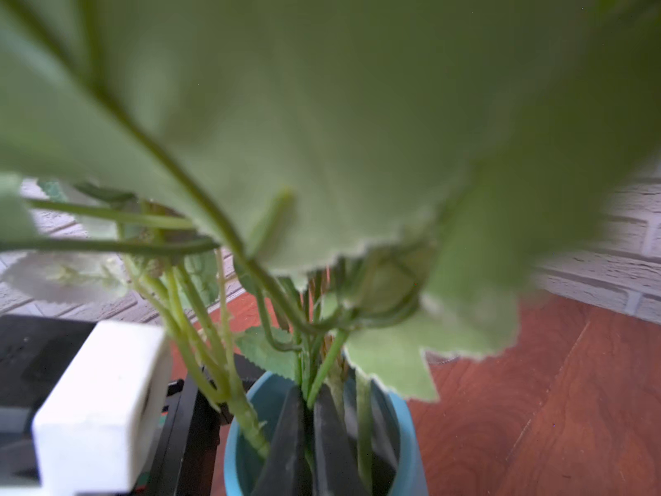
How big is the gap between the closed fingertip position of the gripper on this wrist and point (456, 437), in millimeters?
269

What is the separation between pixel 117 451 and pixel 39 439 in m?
0.017

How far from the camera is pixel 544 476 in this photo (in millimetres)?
256

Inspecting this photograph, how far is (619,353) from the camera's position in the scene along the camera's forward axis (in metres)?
0.336

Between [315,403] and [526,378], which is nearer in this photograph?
[315,403]

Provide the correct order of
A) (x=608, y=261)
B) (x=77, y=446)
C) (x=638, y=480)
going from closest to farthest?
1. (x=77, y=446)
2. (x=638, y=480)
3. (x=608, y=261)

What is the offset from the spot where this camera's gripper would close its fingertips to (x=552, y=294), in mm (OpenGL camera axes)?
(322, -12, -328)

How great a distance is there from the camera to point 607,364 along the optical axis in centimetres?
32.9

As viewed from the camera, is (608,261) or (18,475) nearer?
(18,475)

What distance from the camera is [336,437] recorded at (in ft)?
0.235

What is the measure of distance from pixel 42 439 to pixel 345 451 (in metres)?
0.073

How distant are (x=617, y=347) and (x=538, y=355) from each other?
8.0cm

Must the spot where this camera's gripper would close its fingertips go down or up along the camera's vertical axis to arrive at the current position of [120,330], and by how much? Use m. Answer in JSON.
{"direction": "up", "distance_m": 0.025}

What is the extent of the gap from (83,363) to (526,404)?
381mm

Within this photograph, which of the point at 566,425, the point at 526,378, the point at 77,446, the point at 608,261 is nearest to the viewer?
the point at 77,446

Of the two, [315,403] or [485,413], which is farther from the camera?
[485,413]

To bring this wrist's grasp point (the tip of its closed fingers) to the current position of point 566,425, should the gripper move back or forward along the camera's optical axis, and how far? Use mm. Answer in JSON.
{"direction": "forward", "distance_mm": 191}

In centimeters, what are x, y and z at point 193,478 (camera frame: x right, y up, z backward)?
(-6.2, -9.6, -12.1)

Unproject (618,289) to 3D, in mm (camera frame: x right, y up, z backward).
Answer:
(371, -50, -389)

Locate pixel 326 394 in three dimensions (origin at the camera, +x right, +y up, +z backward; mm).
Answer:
(-2, -43, -88)

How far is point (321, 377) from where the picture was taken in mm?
85

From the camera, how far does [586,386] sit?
31.3 cm

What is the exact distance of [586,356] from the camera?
13.43 inches

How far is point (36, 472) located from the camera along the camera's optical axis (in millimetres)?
70

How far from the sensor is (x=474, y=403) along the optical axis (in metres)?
0.319

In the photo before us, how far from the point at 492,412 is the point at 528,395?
0.145ft

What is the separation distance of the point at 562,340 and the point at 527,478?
175 mm
